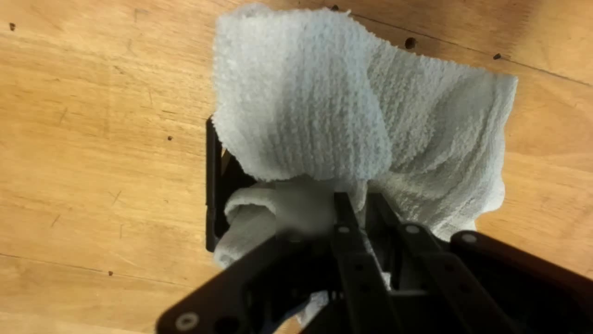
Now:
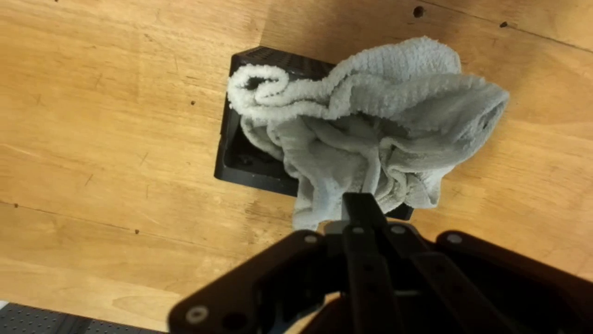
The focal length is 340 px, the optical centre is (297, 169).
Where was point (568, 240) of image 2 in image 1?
hidden
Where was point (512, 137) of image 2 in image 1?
[505, 168]
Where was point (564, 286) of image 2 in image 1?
on the gripper
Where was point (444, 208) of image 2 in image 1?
hidden
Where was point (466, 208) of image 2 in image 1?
hidden
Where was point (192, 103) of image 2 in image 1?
[169, 138]
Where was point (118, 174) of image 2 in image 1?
[88, 213]
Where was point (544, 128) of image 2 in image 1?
[536, 159]
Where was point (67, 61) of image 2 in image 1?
[27, 95]
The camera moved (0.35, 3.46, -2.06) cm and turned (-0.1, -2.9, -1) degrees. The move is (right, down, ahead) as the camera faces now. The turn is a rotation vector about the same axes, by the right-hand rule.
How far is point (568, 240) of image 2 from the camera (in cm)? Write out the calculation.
In image 1: hidden, so can't triangulate
Depth ≈ 38.8 cm
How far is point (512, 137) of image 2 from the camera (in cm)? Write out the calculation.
In image 1: (505, 168)
Lens distortion: small
Corrected for the turn = (505, 168) rotated by (0.1, 2.9, 1) degrees = (529, 171)
Disparity in y = 171 − 137 = 34 px
Pixels from centre = 171 − 169 = 2 px
Depth = (focal length × move down − pixels from centre × move ahead) ÷ disparity = (340 × 3.46 − 2 × (-2.06)) ÷ 34 = (1176.4 − (-4.12)) ÷ 34 = 1180.52 ÷ 34 = 34.7 cm
